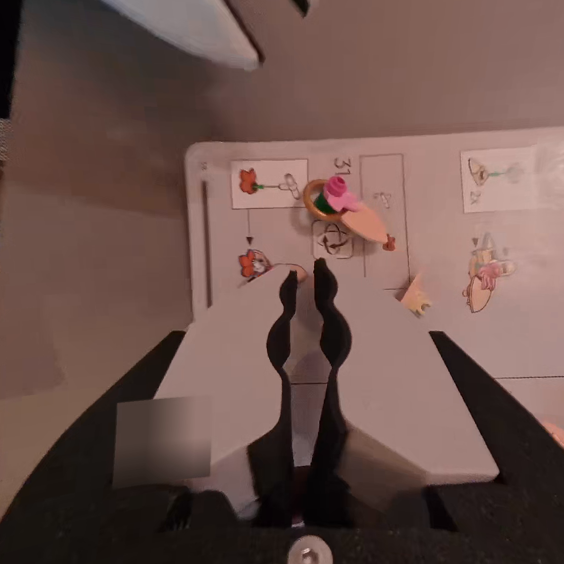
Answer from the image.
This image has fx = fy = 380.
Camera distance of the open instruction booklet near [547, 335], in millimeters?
135mm

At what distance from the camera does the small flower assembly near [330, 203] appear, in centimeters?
14cm

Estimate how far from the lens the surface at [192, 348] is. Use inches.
4in

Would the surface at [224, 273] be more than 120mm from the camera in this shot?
yes

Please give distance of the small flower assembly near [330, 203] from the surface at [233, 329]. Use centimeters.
7cm

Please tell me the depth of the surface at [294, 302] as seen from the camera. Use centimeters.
12cm

